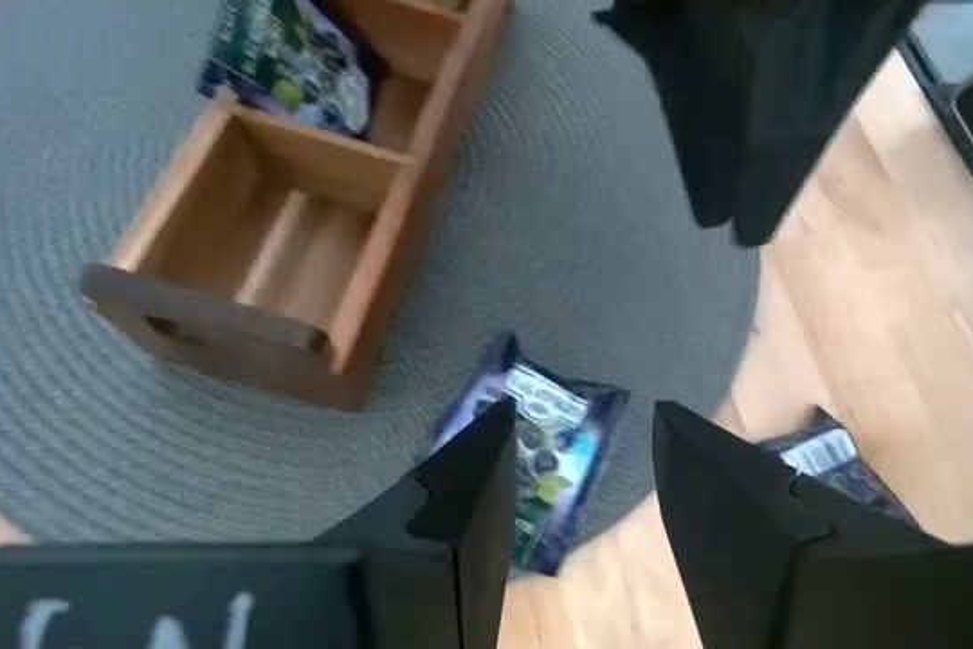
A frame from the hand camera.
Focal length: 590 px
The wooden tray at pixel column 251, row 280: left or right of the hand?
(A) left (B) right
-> A
